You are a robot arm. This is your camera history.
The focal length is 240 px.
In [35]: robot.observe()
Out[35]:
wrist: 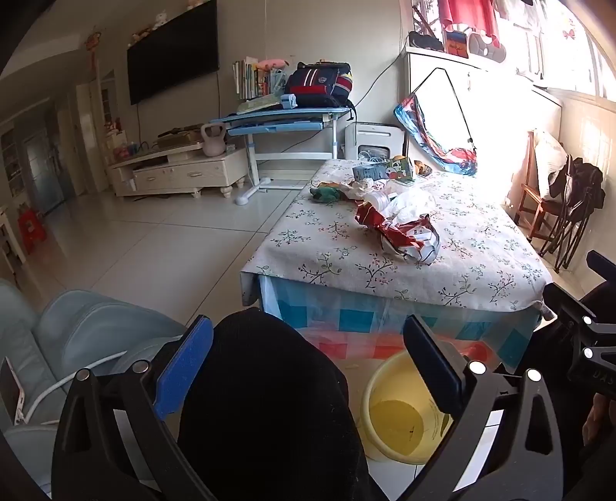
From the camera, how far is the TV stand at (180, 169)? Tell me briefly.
Maybe 154 centimetres.
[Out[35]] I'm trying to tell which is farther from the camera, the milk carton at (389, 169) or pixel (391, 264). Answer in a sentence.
The milk carton at (389, 169) is further.
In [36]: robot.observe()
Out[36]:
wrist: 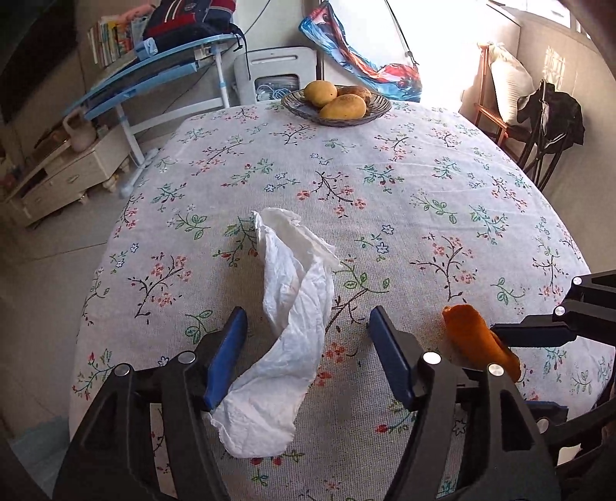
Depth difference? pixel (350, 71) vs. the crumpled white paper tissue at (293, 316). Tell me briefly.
About 68 centimetres further away.
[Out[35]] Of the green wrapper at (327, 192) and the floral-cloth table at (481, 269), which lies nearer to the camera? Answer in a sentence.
That would be the floral-cloth table.
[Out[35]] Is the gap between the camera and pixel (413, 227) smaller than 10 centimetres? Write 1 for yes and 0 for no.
0
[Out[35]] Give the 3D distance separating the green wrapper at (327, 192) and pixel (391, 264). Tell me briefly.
approx 21 centimetres
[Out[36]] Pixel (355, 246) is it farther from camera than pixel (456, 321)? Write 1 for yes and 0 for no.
1
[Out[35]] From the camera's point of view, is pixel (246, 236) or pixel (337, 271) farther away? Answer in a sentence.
I think pixel (246, 236).
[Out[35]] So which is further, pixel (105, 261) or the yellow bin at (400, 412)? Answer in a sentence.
It would be pixel (105, 261).
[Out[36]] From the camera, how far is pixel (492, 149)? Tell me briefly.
Estimated at 24 centimetres.
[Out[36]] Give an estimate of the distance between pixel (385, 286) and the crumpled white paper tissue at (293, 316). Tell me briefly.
Looks like 6 centimetres.
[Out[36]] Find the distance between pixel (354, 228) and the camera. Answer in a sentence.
Its depth is about 16 centimetres.
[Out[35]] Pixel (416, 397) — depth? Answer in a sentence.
It's roughly 45 centimetres from the lens.
